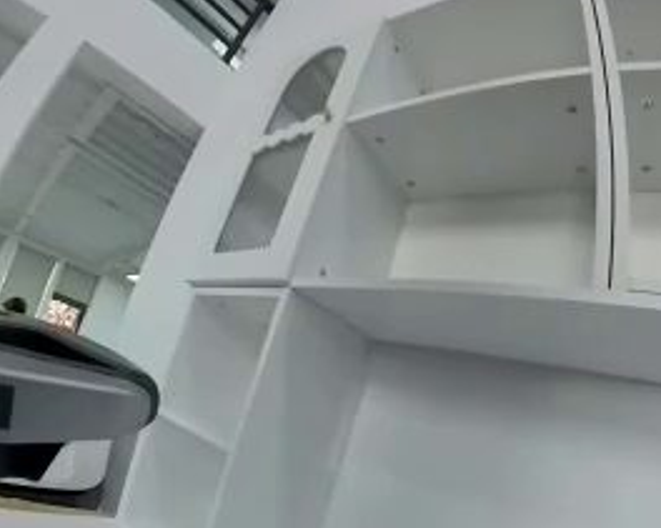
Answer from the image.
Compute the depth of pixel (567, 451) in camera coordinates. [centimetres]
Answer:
44.8 centimetres
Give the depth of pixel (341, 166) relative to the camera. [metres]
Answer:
0.666 metres
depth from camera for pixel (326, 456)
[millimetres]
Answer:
610 millimetres
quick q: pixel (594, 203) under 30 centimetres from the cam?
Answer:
nope
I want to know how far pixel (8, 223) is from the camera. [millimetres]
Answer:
4404 millimetres
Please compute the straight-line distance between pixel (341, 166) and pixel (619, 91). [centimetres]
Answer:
42.0 centimetres
